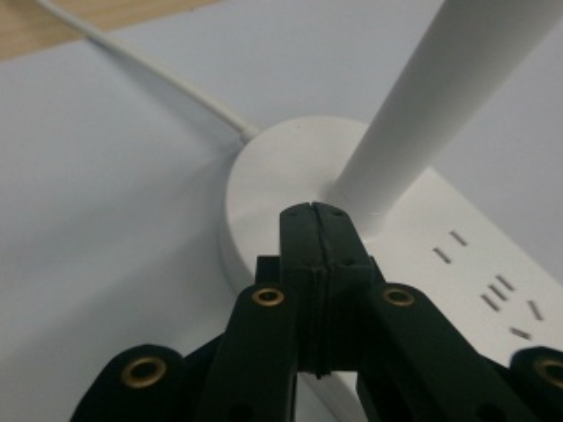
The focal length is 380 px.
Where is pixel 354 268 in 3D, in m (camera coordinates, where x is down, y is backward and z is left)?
(0.011, -0.076, -0.014)

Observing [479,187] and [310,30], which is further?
[310,30]

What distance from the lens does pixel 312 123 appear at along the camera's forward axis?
0.171 m

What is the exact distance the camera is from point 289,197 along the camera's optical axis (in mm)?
149

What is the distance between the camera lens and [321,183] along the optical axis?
15.5cm

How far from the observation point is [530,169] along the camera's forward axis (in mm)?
237

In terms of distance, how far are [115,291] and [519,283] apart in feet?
0.526

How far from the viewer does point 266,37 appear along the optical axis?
24.3 cm

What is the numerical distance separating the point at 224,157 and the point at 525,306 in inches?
5.70

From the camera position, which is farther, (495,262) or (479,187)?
(479,187)

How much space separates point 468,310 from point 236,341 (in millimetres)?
113

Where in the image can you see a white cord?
(160, 74)

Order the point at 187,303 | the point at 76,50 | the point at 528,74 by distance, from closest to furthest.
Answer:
the point at 187,303 < the point at 76,50 < the point at 528,74

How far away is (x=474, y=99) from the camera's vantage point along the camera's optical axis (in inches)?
3.56

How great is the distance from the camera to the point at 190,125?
0.195m

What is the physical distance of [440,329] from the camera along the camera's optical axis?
0.063 meters

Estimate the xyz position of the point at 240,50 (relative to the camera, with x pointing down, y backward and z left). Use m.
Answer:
(-0.098, -0.232, 0.025)

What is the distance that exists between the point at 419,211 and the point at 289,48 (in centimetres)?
14.4
